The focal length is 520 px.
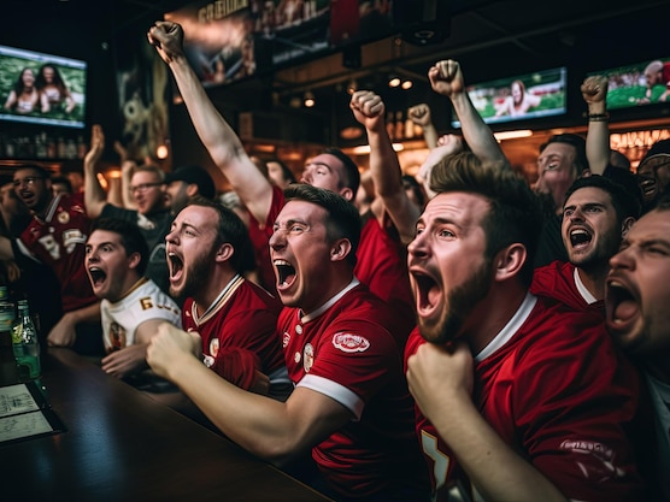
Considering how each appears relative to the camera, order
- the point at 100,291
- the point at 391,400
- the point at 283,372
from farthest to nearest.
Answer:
the point at 100,291, the point at 283,372, the point at 391,400

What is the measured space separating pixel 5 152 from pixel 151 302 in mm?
4601

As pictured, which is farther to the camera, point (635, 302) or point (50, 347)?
point (50, 347)

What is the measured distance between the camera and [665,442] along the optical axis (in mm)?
1077

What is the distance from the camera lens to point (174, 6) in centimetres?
460

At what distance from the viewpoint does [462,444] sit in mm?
1015

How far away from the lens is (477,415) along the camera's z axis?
3.39 feet

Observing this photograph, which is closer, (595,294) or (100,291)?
(595,294)

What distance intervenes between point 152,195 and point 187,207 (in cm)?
150

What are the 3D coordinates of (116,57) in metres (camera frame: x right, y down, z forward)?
(-2.69, -2.39, 6.36)

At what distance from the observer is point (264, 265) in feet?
10.1

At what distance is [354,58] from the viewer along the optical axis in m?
3.76

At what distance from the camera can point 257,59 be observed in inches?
151

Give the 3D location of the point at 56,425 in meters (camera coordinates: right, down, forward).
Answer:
(-0.82, 0.51, 1.52)

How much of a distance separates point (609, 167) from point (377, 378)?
1.78 metres

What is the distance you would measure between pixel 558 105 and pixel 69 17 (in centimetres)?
602

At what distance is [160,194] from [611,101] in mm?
4436

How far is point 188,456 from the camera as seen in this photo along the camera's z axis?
51.4 inches

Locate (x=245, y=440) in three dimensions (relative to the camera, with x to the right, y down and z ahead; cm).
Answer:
(-22, 47, 128)

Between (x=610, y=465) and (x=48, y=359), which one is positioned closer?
(x=610, y=465)

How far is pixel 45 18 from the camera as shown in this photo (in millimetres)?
6347

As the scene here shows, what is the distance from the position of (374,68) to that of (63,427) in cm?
553

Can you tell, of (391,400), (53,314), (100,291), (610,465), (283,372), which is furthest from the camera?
(53,314)
